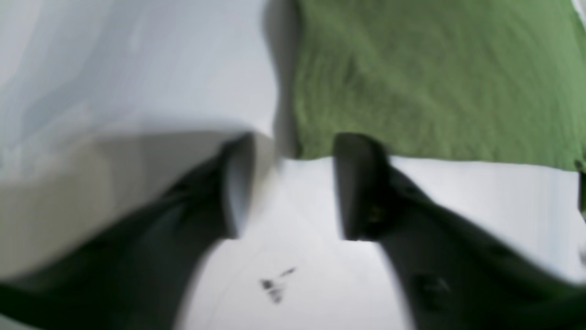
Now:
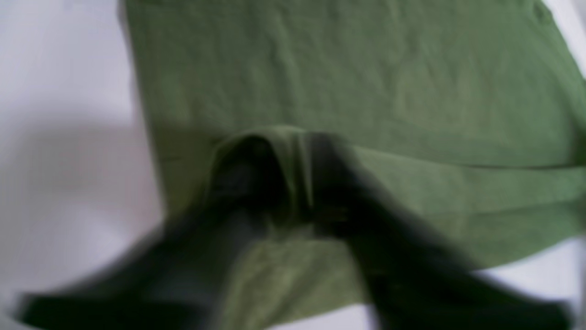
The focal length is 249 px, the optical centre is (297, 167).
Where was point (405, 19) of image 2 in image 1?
out of view
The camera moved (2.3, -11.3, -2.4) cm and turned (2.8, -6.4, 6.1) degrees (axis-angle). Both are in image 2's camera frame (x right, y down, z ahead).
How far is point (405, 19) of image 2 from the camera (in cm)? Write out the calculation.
Match in image 1: out of view, so can't triangulate
Depth by eye ≈ 23.4 cm
